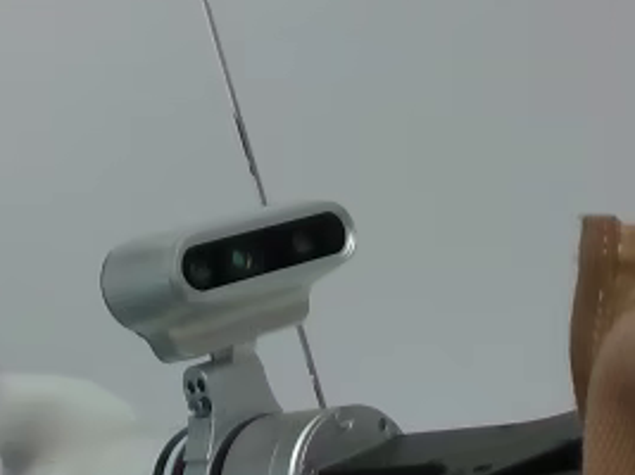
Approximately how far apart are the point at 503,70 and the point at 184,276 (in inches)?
18.52

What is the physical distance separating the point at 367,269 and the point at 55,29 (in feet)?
0.86

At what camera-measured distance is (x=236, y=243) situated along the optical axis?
57.5 cm

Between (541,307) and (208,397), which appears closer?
(208,397)

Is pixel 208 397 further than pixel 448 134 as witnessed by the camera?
No

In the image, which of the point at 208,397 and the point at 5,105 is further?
the point at 5,105

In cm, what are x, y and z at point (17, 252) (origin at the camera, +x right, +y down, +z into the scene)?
(-19.2, 1.0, 92.0)

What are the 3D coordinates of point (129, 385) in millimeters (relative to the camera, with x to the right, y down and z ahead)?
(-124, 98, 945)

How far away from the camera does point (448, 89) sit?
97.6 centimetres

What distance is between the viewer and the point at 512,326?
100.9cm

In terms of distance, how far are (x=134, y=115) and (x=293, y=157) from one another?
110 mm

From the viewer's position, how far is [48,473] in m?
0.64

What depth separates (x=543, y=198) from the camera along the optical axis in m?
1.00

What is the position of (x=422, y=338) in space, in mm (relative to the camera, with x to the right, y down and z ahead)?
(72, 70, 994)

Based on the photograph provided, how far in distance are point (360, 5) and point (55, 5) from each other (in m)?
0.20

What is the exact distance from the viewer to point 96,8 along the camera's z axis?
0.92m

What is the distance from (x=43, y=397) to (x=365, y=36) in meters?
0.40

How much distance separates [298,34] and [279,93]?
41mm

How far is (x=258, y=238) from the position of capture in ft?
1.90

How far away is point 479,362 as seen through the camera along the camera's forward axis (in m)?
1.01

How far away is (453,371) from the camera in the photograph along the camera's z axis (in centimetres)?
100.2
